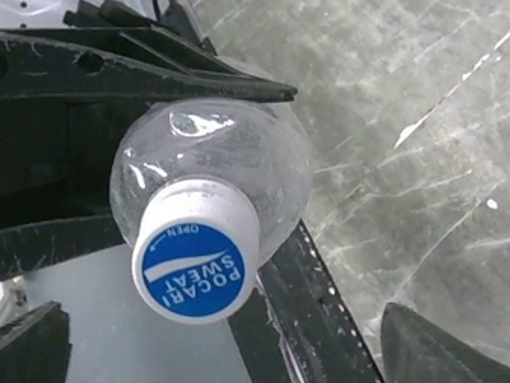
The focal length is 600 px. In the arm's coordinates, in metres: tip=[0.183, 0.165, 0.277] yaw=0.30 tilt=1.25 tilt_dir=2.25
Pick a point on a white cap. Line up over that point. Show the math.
White cap: pixel (195, 252)
Going straight down, the gripper lands at: (224, 316)
Gap right in the image ≈ 0.008 m (measured in the arm's xy plane; from this camera angle, the point appears left of the landing spot)
Gap up in the image ≈ 0.013 m
Image right, in the arm's axes = (cos(yaw), sin(yaw)) = (cos(0.30), sin(0.30)) = (0.955, 0.296)
Image up, in the arm's axes = (-sin(yaw), cos(yaw)) = (-0.296, 0.955)
Move = gap right * image right + gap up * image up = 0.008 * (0.955, 0.296) + 0.013 * (-0.296, 0.955) = (0.004, 0.015) m
Target = tip + move = (0.183, 0.165) + (0.004, 0.015) = (0.187, 0.180) m
Length of the move = sqrt(0.004^2 + 0.015^2) = 0.016 m
Lined up before the move (within 0.02 m)? 0.016 < 0.02, so yes
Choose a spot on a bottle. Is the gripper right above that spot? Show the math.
Bottle: pixel (171, 203)
Going straight down, the gripper lands at: (224, 316)
Gap right in the image ≈ 0.001 m
Gap up in the image ≈ 0.026 m
Image right, in the arm's axes = (cos(yaw), sin(yaw)) = (cos(0.30), sin(0.30)) = (0.955, 0.296)
Image up, in the arm's axes = (-sin(yaw), cos(yaw)) = (-0.296, 0.955)
Move = gap right * image right + gap up * image up = 0.001 * (0.955, 0.296) + 0.026 * (-0.296, 0.955) = (-0.007, 0.025) m
Target = tip + move = (0.183, 0.165) + (-0.007, 0.025) = (0.176, 0.190) m
Length of the move = sqrt((-0.007)^2 + 0.025^2) = 0.026 m
Lined up (within 0.02 m)? 0.026 >= 0.02, so no
